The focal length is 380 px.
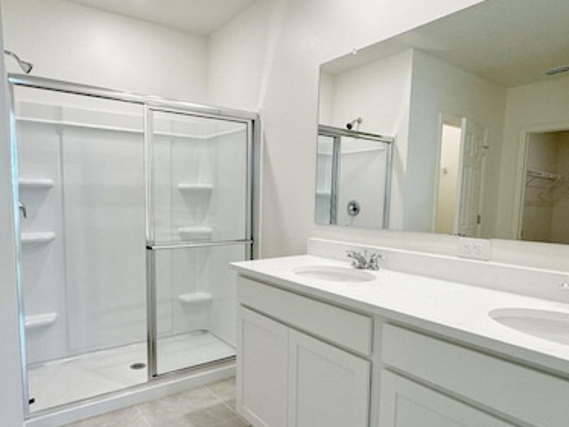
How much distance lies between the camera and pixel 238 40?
2.85m

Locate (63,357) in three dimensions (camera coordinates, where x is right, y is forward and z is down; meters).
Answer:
(-1.60, 2.58, 1.05)

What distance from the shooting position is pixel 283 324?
1563mm

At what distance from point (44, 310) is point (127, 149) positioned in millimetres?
1300

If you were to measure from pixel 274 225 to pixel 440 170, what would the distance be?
1.15m

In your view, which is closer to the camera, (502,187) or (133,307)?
(502,187)

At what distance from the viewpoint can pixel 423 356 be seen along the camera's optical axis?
1077mm

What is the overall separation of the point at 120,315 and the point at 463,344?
8.44ft

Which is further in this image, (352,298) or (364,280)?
(364,280)

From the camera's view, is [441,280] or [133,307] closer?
[441,280]

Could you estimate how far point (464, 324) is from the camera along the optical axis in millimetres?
1017

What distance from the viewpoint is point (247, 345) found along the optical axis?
1783mm

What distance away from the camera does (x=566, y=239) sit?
4.50 feet

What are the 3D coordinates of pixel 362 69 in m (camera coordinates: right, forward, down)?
(0.39, 2.01, -0.73)

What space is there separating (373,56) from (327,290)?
49.1 inches

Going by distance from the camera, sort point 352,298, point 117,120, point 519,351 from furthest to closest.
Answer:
point 117,120
point 352,298
point 519,351

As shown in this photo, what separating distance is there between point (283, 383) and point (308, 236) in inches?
37.6

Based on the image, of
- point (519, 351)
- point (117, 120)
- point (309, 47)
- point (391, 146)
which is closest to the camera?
point (519, 351)

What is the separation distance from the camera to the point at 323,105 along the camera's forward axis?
2.20 metres

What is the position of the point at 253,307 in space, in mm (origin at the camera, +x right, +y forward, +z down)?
(-152, 1742, 447)

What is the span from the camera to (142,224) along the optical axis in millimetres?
2897

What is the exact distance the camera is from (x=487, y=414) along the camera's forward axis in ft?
3.11

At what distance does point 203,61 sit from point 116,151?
1063 mm
